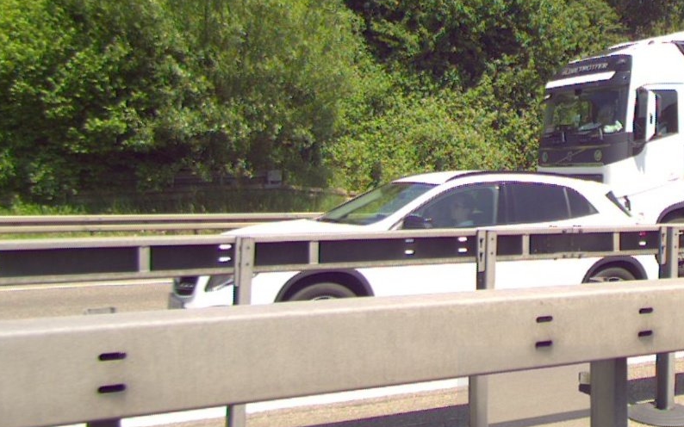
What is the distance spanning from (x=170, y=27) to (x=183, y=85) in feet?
6.01

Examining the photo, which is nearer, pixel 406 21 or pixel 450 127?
pixel 450 127

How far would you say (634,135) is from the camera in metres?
13.7

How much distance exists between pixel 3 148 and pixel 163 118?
3582 millimetres

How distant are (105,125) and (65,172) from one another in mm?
1502

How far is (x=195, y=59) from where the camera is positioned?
22.6 m

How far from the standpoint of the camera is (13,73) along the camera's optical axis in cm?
2051

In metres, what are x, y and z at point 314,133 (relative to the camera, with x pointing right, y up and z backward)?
(-0.73, 2.30, -25.63)

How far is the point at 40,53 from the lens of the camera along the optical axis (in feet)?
67.2

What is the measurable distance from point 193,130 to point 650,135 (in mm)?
13927

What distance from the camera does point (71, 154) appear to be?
21.8 m

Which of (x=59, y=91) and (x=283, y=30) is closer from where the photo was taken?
(x=59, y=91)

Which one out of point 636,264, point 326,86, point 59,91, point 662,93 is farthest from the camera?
point 326,86

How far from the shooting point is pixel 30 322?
9002 mm

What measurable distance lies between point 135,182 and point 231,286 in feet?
61.0

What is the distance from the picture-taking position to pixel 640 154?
13.5 metres

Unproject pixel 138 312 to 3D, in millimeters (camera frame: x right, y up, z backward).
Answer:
(-2096, -999, -9655)

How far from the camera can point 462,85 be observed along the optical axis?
29.3 metres

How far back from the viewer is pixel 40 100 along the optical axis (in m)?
20.6

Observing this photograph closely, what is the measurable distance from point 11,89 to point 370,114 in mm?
11041

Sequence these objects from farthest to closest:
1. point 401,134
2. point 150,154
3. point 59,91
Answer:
point 401,134, point 150,154, point 59,91

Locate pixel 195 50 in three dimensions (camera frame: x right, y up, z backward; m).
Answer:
(-3.41, 3.78, -21.28)

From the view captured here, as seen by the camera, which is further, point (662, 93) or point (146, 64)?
point (146, 64)
